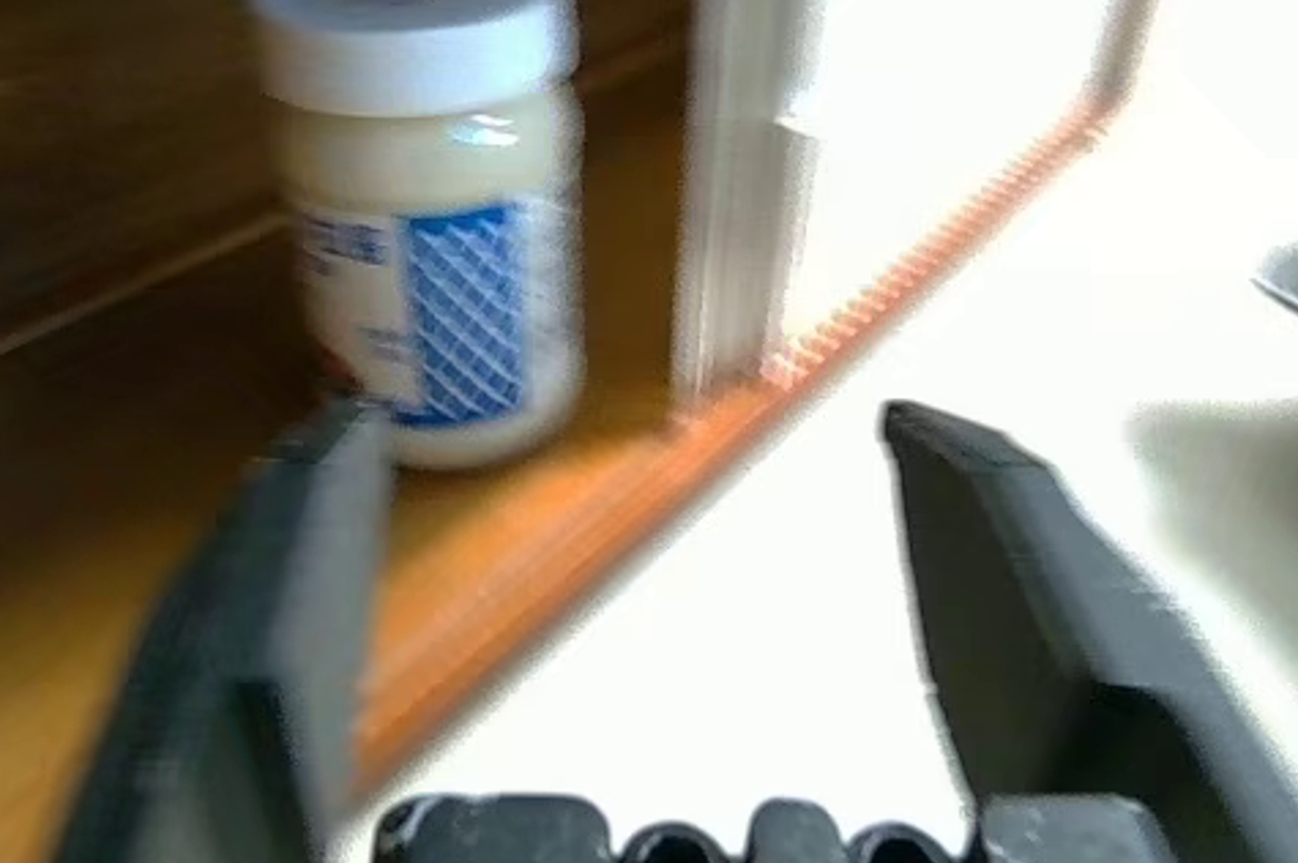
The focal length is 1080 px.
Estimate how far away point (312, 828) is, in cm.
8.2
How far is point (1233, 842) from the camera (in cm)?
6.7
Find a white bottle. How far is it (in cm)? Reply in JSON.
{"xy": [416, 64], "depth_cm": 17.7}
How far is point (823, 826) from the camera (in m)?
0.064
